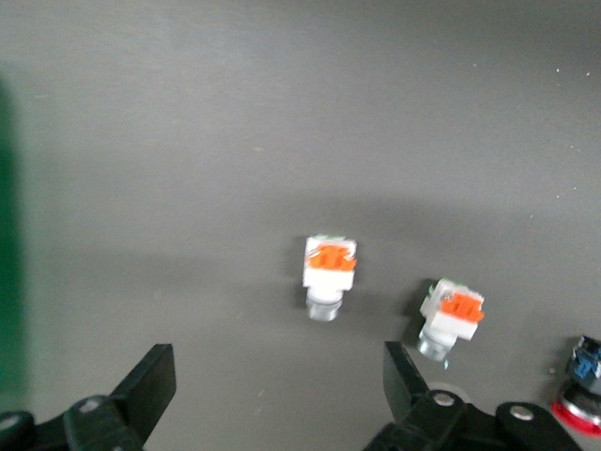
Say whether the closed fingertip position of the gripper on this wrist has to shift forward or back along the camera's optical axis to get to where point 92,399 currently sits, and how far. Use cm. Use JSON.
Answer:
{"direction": "back", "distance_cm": 5.8}

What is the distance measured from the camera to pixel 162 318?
0.319m

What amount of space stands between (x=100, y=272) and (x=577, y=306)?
1.364 feet

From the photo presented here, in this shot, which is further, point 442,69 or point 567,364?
point 567,364

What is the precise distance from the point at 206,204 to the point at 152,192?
44 millimetres

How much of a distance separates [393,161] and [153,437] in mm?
343

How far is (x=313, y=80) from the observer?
27.0 cm

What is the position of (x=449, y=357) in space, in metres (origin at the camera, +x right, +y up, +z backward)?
(0.133, -0.117, -0.330)

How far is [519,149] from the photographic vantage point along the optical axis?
0.927ft

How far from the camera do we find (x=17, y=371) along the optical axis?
33.3cm

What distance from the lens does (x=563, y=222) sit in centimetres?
29.7

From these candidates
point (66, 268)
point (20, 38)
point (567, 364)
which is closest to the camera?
point (20, 38)

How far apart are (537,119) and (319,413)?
315mm

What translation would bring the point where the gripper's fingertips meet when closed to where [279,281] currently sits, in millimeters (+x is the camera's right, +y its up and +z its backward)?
(-10, 18, -146)

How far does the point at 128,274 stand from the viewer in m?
0.309

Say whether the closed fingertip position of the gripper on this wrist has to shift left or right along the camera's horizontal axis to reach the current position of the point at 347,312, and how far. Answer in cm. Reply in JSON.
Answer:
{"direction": "right", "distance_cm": 4.9}

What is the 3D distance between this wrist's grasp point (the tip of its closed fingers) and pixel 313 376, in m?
0.186

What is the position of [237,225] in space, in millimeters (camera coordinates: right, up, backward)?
(-54, 4, -298)

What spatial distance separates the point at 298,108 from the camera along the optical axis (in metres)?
0.275

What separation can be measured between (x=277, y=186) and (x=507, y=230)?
0.633 feet

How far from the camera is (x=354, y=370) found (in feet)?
1.093

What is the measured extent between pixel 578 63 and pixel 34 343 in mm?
503

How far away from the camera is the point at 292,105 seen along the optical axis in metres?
0.274

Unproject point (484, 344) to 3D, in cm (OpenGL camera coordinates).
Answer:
(16.3, -10.4, -32.6)

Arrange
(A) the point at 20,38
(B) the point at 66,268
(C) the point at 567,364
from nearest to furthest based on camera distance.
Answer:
(A) the point at 20,38 < (B) the point at 66,268 < (C) the point at 567,364

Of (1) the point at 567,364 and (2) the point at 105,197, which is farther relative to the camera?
(1) the point at 567,364

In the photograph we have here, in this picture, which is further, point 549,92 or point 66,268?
point 66,268
